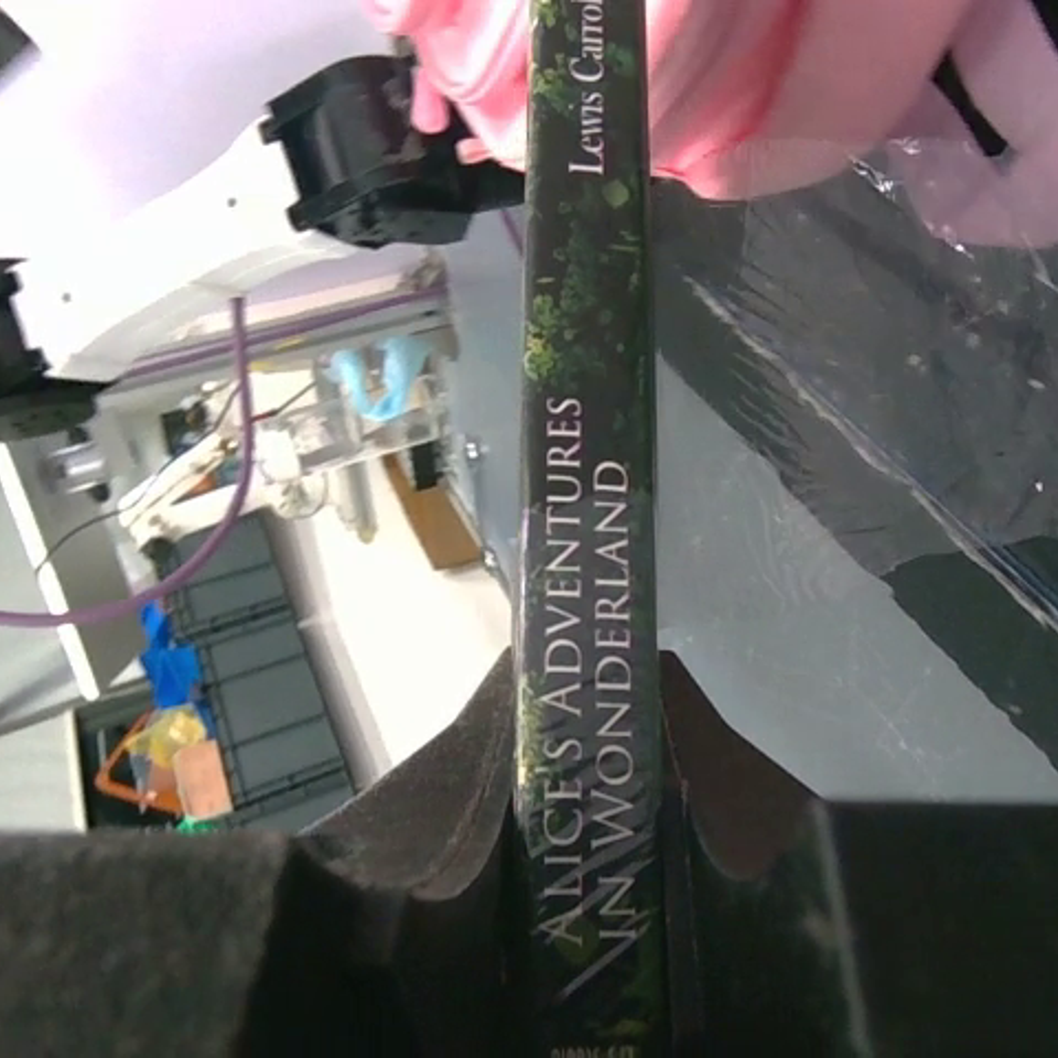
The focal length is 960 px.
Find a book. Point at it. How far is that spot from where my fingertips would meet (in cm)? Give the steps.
Where the fingertips would meet: at (593, 661), depth: about 14.9 cm
Book: at (587, 441), depth: about 9.5 cm
Forward = object depth - fingertip depth = 9.5 - 14.9 = -5.4 cm
Right of the fingertips: about 0.0 cm
Down from the fingertips: about -2.9 cm
Straight-line distance = sqrt(forward^2 + right^2 + down^2) = sqrt((-5.4)^2 + 0.0^2 + (-2.9)^2) = 6.1 cm
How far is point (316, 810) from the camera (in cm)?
239.5
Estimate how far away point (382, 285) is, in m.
0.852
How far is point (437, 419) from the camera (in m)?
0.989
